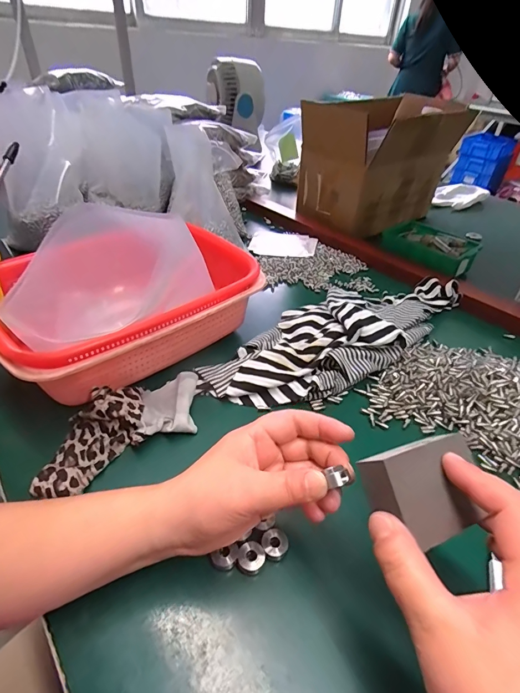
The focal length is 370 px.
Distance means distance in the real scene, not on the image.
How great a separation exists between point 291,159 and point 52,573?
1.028 metres

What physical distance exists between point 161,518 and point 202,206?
1.504 ft

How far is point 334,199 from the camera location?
72.3 centimetres

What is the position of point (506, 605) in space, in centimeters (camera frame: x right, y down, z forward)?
(10.7, 11.2, 16.0)

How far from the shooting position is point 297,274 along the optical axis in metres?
0.618

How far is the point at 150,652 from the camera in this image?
0.230 metres

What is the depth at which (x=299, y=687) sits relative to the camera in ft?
0.736

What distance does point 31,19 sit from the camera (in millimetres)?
1791

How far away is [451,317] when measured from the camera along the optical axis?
0.606 m

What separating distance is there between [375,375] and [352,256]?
0.314m

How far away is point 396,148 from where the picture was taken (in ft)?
2.107

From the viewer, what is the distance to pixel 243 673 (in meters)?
0.226

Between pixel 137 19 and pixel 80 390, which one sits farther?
pixel 137 19

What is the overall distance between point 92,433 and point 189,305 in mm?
156

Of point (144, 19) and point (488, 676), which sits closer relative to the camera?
point (488, 676)

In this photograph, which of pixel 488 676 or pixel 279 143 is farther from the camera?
pixel 279 143

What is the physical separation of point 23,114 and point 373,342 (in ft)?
2.593

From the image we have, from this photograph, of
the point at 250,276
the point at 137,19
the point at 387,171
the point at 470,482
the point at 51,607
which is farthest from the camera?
the point at 137,19

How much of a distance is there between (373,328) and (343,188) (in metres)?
0.383

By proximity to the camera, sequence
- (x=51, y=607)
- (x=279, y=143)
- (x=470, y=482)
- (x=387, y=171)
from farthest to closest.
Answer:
(x=279, y=143)
(x=387, y=171)
(x=51, y=607)
(x=470, y=482)

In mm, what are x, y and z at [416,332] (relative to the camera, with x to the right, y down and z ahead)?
(209, -19, 493)

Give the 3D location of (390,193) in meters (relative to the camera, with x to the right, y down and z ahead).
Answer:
(0.253, -0.298, 0.720)

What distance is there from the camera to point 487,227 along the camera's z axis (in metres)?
0.932
